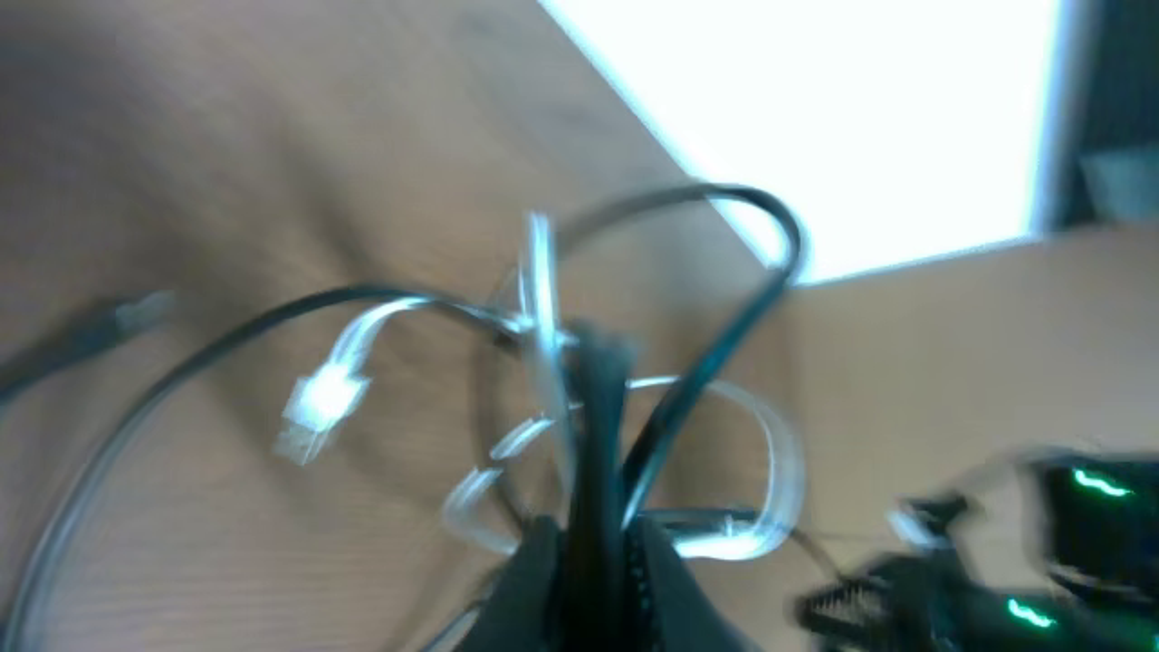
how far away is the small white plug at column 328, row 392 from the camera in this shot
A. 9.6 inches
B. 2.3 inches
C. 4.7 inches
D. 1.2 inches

A

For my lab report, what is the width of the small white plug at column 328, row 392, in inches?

0.8 inches

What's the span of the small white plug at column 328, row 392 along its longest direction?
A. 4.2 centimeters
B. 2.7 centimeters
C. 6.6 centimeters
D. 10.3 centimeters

A

